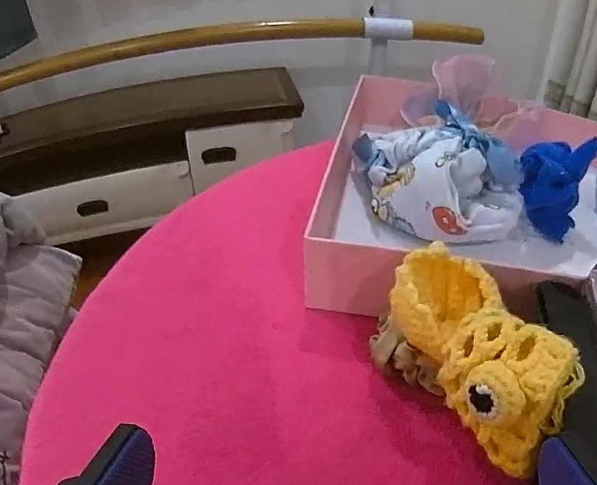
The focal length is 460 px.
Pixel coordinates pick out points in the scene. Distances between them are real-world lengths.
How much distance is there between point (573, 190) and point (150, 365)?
0.943 feet

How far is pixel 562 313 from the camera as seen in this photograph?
0.171m

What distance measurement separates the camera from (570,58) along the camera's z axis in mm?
1343

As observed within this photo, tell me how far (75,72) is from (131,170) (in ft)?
1.514

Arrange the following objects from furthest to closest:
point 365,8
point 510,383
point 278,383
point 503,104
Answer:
point 365,8, point 503,104, point 278,383, point 510,383

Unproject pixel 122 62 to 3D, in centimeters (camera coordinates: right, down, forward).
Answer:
(-57.0, -58.8, 133.8)

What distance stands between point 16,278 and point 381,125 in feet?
1.545

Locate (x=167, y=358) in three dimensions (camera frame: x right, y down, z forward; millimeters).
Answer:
(-69, 58, 227)

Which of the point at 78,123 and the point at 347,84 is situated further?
the point at 347,84

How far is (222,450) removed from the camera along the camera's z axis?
0.187m

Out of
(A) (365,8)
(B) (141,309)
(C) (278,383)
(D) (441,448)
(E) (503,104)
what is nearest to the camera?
(D) (441,448)

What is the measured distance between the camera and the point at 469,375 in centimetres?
15.1

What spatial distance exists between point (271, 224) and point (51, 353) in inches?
15.23

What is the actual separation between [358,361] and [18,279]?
49.1cm

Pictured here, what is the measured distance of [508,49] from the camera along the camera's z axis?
1.547 meters

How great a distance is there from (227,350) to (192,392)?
0.030m

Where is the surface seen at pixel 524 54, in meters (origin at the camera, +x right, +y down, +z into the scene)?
(0.861, -0.770, 1.561)

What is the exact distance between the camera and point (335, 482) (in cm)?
17.3

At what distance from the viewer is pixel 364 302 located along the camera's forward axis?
241 millimetres

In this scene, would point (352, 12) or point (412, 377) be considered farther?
point (352, 12)

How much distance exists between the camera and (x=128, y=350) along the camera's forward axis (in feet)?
0.761

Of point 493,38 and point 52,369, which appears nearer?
point 52,369

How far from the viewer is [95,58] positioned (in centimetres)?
101.0
